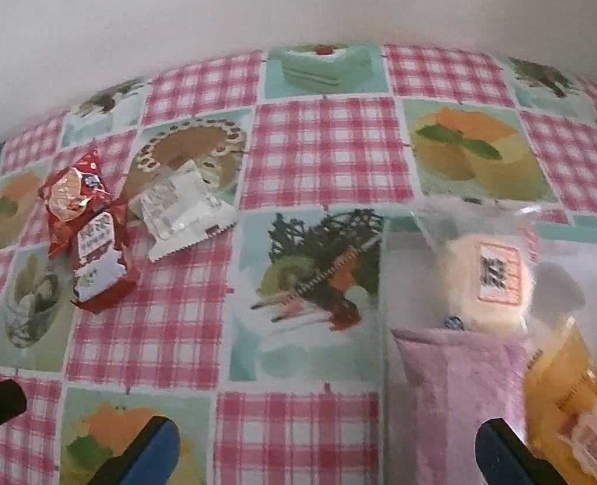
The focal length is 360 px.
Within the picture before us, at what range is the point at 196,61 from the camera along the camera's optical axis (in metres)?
0.391

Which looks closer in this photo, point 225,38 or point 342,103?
point 342,103

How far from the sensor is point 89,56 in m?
0.372

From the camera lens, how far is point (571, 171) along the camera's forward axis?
0.795ft

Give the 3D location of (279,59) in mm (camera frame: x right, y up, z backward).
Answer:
(-21, 190, -334)

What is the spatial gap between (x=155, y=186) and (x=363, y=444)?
225 millimetres

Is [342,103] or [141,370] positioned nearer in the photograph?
[141,370]

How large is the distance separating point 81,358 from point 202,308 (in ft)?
0.324

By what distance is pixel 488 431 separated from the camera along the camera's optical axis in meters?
0.081

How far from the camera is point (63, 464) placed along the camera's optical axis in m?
0.164

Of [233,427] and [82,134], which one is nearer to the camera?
[233,427]

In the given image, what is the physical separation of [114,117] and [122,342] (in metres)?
0.259

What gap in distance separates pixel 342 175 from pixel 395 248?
3.68 inches

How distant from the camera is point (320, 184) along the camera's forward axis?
255mm

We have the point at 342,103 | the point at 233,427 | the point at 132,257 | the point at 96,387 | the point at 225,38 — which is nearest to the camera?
the point at 233,427

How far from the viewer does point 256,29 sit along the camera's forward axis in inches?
14.22

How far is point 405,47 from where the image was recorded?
12.97 inches

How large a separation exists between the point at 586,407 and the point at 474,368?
66 mm

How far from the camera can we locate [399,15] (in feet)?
1.098

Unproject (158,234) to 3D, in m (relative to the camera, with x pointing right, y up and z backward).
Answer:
(-0.093, 0.008, -0.227)

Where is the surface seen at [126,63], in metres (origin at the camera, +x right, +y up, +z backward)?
(-0.223, 0.244, -0.388)

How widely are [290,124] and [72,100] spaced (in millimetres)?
366

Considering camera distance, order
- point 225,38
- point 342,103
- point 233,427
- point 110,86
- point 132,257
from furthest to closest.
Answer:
point 110,86, point 225,38, point 342,103, point 132,257, point 233,427
